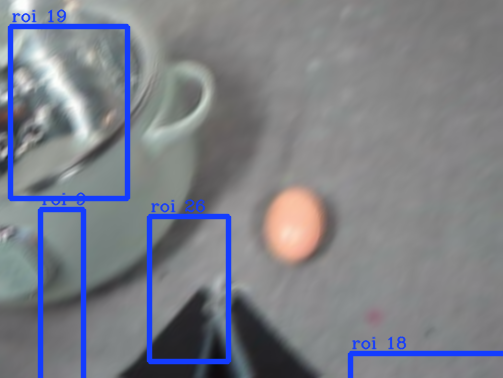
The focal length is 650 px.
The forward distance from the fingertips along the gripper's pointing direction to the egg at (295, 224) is 12.1 in.
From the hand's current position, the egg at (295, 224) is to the right.
